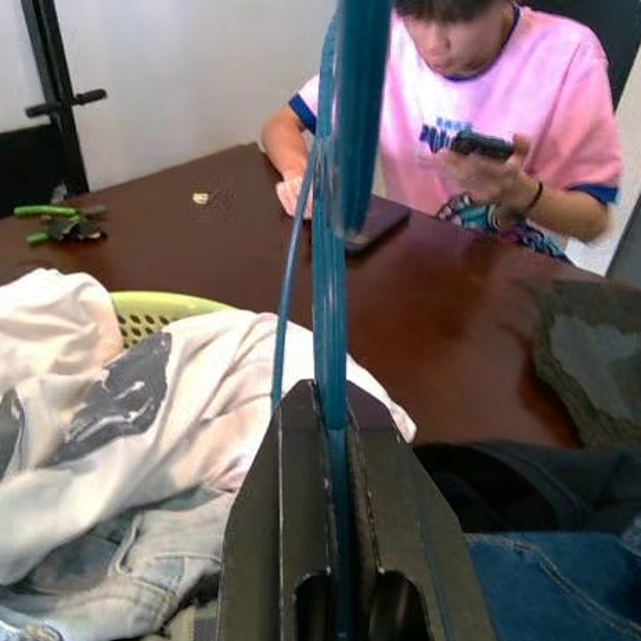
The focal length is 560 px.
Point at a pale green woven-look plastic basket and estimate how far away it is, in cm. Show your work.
Pixel: (143, 310)
Edge pixels: (117, 320), (205, 299)
Size in pixels = sqrt((205 - 117)^2 + (320 - 299)^2) = 90 px
True size ≈ 7.6 cm
Distance = focal length * true size / size in pixels = 560 * 7.6 / 90 = 47.3 cm
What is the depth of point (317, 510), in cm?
7.1
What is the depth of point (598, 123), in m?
0.788
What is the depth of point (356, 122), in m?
0.066
